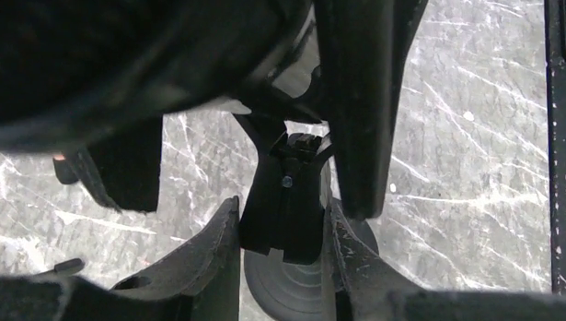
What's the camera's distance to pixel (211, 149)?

Its depth is about 38.6 cm.

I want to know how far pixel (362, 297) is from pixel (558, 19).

roughly 47.5 cm

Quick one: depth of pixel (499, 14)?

The camera is 42.1 cm from pixel (499, 14).

